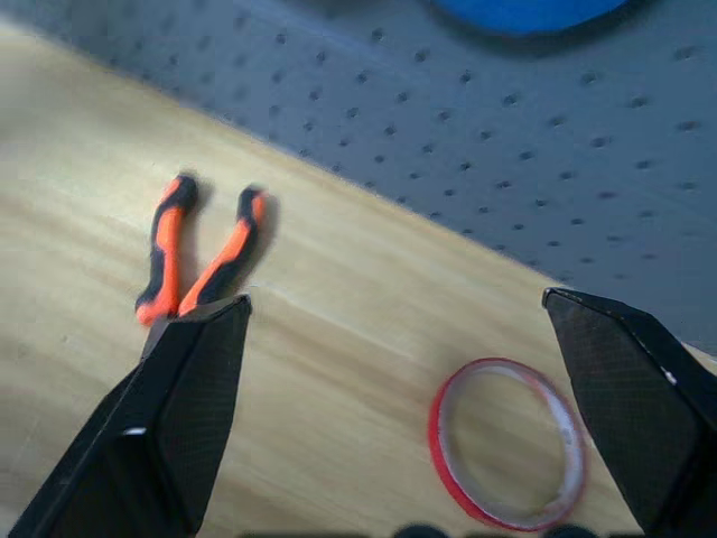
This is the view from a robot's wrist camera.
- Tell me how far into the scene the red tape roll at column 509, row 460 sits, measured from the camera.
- 0.227m
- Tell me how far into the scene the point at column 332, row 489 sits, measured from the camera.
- 0.198m
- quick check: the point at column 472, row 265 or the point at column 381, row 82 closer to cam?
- the point at column 381, row 82
